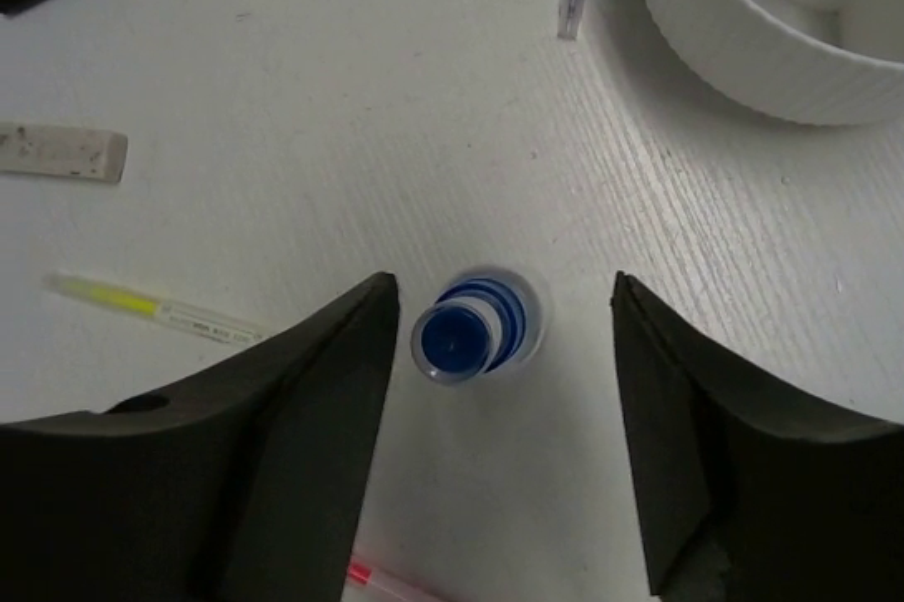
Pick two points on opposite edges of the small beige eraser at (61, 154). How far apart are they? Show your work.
Physical size ≈ 2.0 cm
Endpoints: (59, 176), (64, 128)
Apparent size = sqrt((64 - 59)^2 + (176 - 128)^2) = 48 px
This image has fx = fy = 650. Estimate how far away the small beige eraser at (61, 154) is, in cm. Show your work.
Depth = focal length * physical size / apparent size = 650 * 2.0 / 48 = 27.1 cm
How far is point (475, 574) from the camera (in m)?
0.249
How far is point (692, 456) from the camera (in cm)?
8.0
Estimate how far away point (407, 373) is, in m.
0.258
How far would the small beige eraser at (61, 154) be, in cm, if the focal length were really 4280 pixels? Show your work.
Depth = focal length * physical size / apparent size = 4280 * 2.0 / 48 = 178.3 cm
